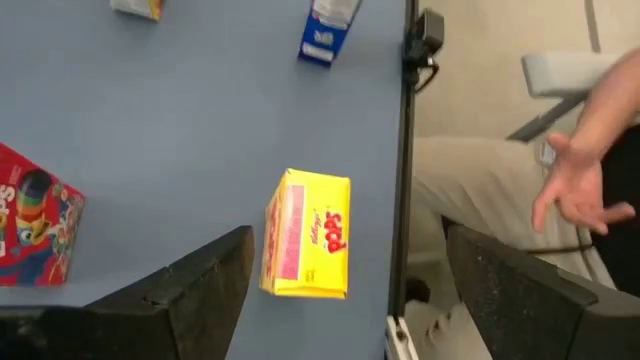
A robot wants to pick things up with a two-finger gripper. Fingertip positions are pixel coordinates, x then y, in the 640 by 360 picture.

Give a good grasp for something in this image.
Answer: [[278, 173], [330, 307]]

